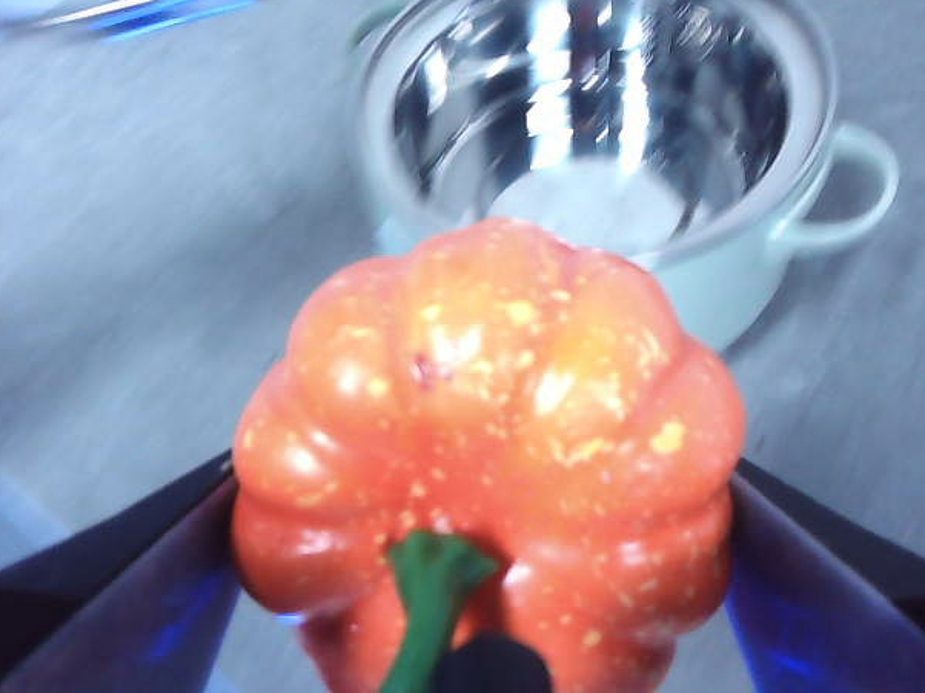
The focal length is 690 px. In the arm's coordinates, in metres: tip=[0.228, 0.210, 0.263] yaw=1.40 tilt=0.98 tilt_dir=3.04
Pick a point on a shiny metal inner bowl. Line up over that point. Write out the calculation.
Shiny metal inner bowl: at (600, 100)
Where the gripper would land: (480, 455)
Offset right in the image ≈ 0.062 m
Offset up in the image ≈ 0.331 m
Image right, in the arm's axes = (cos(yaw), sin(yaw)) = (cos(1.40), sin(1.40)) = (0.170, 0.985)
Image up, in the arm's axes = (-sin(yaw), cos(yaw)) = (-0.985, 0.170)
Move = offset right × image right + offset up × image up = 0.062 × (0.170, 0.985) + 0.331 × (-0.985, 0.170) = (-0.315, 0.117) m
Goal = tip + move = (0.228, 0.210) + (-0.315, 0.117) = (-0.087, 0.327) m
Distance to move = √((-0.315)² + 0.117²) = 0.336 m
Lined up before the move (within 0.02 m)? 0.336 ≥ 0.02, so no
